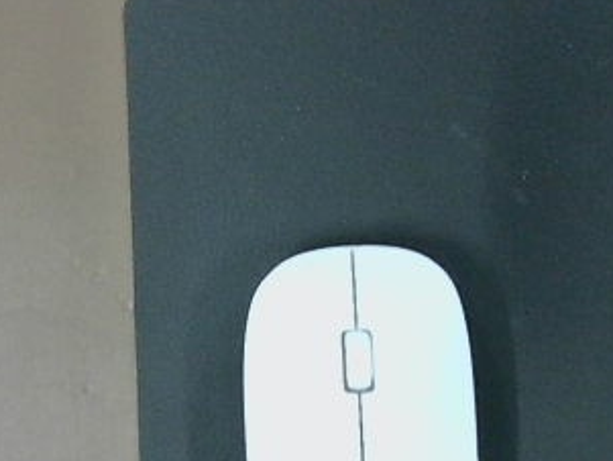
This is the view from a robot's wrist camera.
Question: 55 cm — is pixel (23,96) closer than that to the camera? True or false?
Answer: True

Question: Quick one: depth of pixel (115,443)? Reply in plain English.
Answer: The z-distance from the camera to pixel (115,443) is 26 cm.

Question: Does pixel (532,439) lie beyond 11 cm of the camera? True or false?
Answer: True

Question: What distance separates pixel (269,370) from the camera? Reply in plain English.
Answer: The range from the camera to pixel (269,370) is 23 cm.

